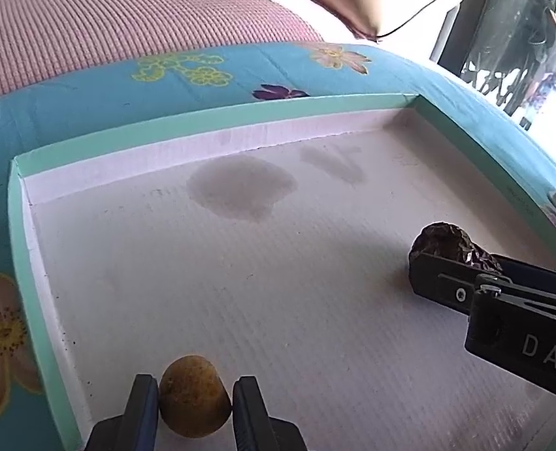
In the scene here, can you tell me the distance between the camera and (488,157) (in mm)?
269

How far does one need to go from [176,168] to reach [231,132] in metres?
0.04

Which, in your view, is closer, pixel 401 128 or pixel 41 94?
pixel 41 94

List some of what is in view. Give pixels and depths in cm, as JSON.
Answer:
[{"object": "small tan-brown round fruit", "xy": [195, 404], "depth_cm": 11.1}, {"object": "pink textured bed cover", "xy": [53, 44], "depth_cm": 31.7}]

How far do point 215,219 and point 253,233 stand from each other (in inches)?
0.78

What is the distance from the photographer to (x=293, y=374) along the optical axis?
14.9cm

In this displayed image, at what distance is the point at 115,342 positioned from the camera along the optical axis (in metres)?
0.14

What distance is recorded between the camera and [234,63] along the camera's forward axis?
12.96 inches

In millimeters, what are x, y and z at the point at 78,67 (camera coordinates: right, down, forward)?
(-172, -152, 315)

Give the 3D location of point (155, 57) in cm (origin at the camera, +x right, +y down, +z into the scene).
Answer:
(-9.8, -14.8, 31.4)

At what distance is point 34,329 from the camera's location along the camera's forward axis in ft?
0.35

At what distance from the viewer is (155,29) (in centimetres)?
36.9

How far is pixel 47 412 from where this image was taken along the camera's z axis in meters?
0.12

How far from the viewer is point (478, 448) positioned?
146mm

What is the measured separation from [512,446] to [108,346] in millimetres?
194

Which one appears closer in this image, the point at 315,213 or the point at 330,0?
the point at 315,213

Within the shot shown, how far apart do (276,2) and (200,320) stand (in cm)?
48.9

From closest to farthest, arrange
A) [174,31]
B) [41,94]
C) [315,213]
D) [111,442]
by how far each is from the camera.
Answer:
[111,442] < [315,213] < [41,94] < [174,31]
